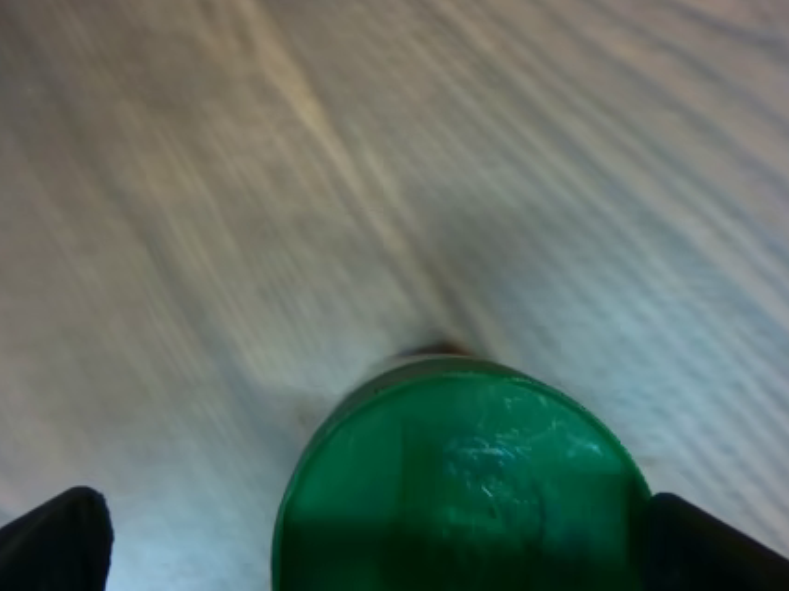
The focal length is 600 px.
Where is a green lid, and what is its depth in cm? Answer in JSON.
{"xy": [467, 495], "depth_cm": 9.6}
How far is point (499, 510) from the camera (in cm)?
9.5
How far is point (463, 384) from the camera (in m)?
0.097
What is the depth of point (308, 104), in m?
0.196
